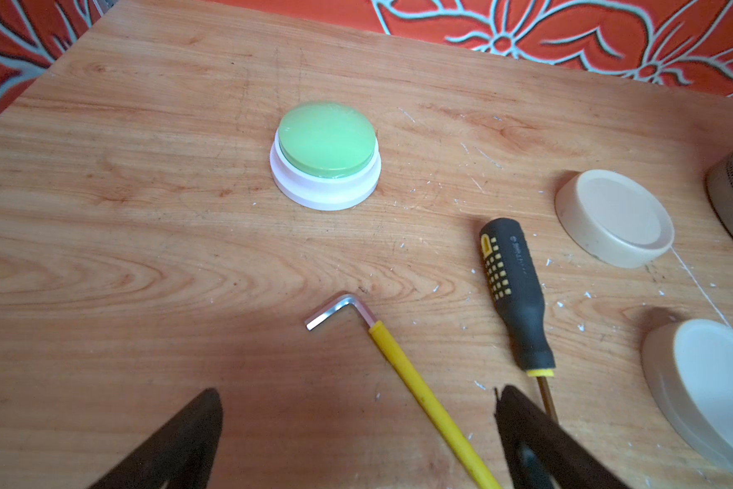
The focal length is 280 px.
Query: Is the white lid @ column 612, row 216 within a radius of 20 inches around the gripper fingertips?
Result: Yes
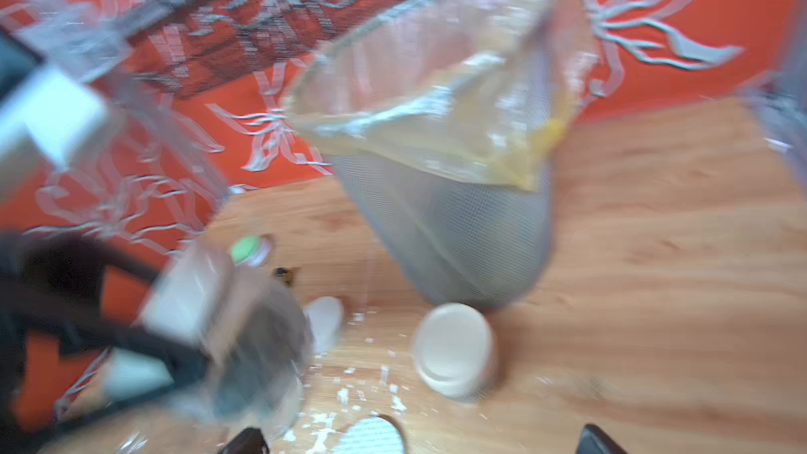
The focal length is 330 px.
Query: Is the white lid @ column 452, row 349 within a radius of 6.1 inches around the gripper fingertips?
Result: No
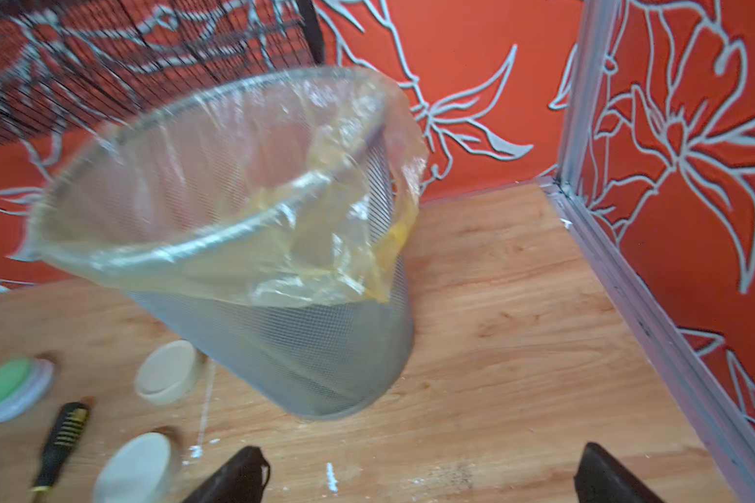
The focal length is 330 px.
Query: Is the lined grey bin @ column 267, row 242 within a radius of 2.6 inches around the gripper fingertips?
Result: No
